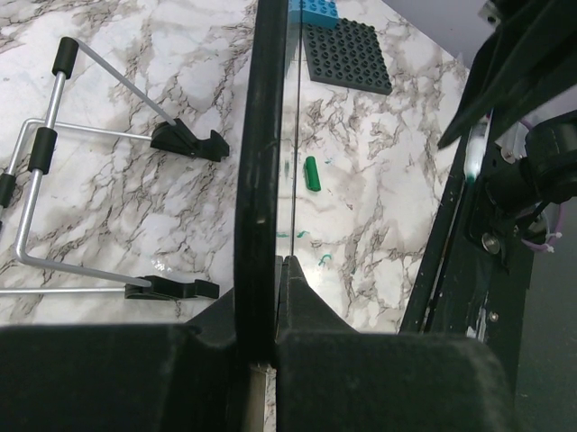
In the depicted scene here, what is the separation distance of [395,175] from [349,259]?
5.75 inches

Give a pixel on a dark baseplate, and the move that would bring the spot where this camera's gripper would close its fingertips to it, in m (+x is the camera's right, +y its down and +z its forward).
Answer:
(347, 58), offset (0.087, -0.248, 0.348)

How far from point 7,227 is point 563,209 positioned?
2.373 feet

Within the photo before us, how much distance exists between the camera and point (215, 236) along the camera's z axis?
0.338 m

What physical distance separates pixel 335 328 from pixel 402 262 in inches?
13.83

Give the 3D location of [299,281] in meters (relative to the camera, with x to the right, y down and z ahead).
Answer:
(0.003, 0.020, 0.114)

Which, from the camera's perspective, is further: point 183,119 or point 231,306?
point 183,119

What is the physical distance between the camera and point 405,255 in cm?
41.5

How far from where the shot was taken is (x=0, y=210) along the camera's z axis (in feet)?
0.904

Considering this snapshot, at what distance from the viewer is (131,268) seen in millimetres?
300

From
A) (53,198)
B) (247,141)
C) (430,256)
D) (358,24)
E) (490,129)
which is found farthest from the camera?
(358,24)

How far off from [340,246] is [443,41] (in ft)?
1.614

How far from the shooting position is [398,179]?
1.502 feet

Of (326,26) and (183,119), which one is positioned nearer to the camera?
(183,119)

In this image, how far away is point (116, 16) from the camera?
392 mm

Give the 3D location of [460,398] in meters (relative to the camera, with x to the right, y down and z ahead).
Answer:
(0.015, 0.016, 0.031)

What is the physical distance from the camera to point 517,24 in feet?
0.681

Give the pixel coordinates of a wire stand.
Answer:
[36,179]

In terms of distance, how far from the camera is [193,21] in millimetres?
431
